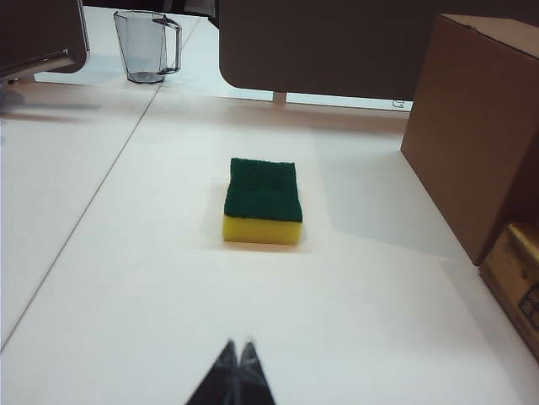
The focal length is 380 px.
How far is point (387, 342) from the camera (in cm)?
26.7
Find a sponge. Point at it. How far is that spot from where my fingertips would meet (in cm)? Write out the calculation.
Where the fingertips would meet: at (239, 357), depth ≈ 9.5 cm
Sponge: at (263, 208), depth ≈ 33.8 cm
Forward = object depth - fingertip depth = 33.8 - 9.5 = 24.3 cm
Right of the fingertips ≈ -0.3 cm
Down from the fingertips ≈ -3.3 cm
Distance = √(forward² + right² + down²) = √(24.3² + (-0.3)² + (-3.3)²) = 24.5 cm
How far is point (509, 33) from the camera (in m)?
0.357
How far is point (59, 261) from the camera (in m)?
0.300
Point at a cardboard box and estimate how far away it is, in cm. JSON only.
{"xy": [470, 143], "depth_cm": 36.1}
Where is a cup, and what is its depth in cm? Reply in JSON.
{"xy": [139, 29], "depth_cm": 60.3}
